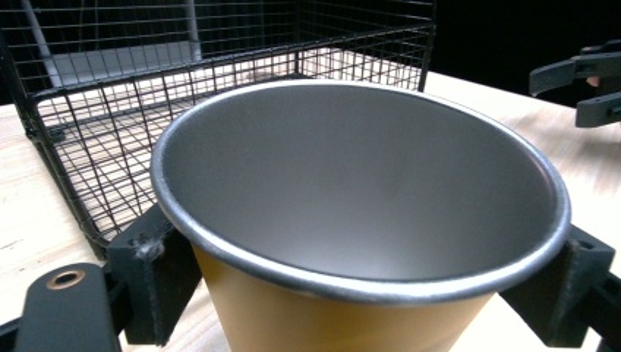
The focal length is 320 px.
[request] Where in the image can you see the cup? It may not be in the frame, in which case answer "missing".
[reply] (359,182)
